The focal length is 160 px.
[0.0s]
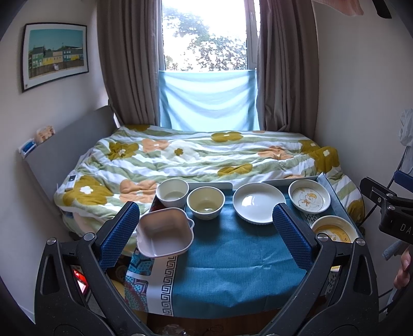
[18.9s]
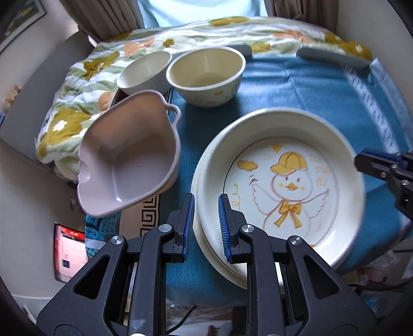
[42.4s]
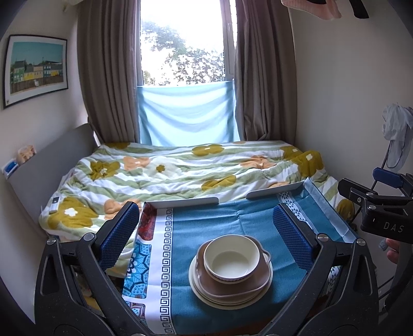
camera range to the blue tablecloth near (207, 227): 0.481 m
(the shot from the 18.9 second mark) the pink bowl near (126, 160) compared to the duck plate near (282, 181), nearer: The duck plate
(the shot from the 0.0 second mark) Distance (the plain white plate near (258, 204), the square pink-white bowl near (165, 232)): 0.322 m
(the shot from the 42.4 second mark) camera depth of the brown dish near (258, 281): 0.233 m
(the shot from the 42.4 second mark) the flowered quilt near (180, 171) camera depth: 1.160 m
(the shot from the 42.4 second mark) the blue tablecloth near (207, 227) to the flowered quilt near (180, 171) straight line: 0.718 m
